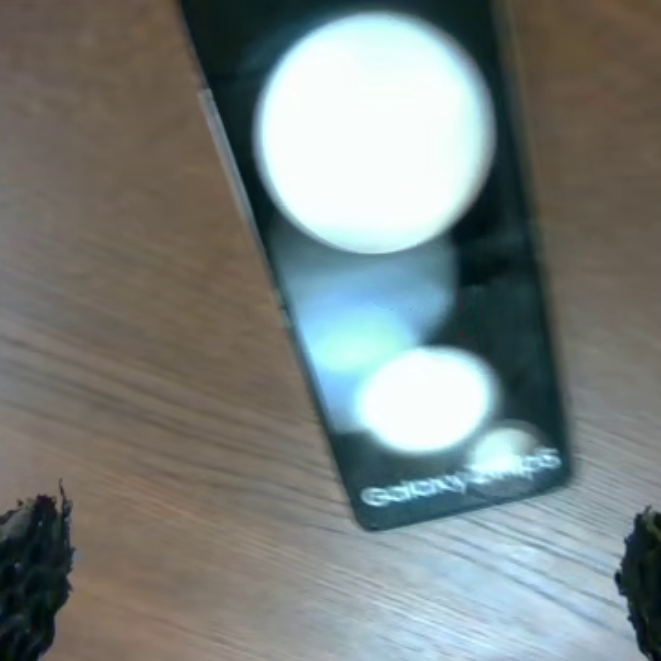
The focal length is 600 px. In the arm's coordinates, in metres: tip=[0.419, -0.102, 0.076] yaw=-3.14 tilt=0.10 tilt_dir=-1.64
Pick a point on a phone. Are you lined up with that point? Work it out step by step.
Phone: pixel (386, 276)
Going straight down, the gripper lands at: (354, 354)
Error right in the picture ~ 0.009 m
Error up in the picture ~ 0.022 m
Picture right, in the arm's axes = (cos(yaw), sin(yaw)) = (cos(-3.14), sin(-3.14)) = (-1.000, -0.002)
Picture up, in the arm's axes = (-sin(yaw), cos(yaw)) = (0.002, -1.000)
Move = error right * picture right + error up * picture up = 0.009 * (-1.000, -0.002) + 0.022 * (0.002, -1.000) = (-0.009, -0.022) m
Goal = tip + move = (0.419, -0.102) + (-0.009, -0.022) = (0.410, -0.124) m
Length of the move = sqrt((-0.009)**2 + (-0.022)**2) = 0.024 m
Lined up (within 0.02 m)? 0.024 >= 0.02, so no
